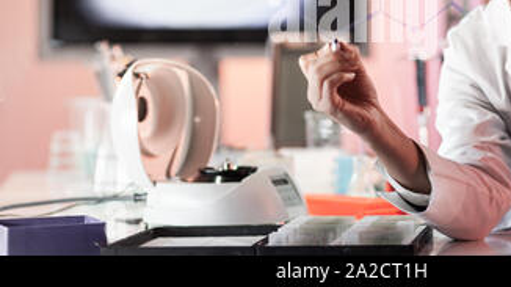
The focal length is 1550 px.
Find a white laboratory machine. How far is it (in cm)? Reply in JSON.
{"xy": [184, 154], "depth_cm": 205.7}
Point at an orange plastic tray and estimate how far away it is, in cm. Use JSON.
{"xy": [348, 206], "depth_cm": 198.0}
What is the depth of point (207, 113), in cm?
206.2
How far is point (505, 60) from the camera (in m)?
1.966
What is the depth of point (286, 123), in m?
2.957
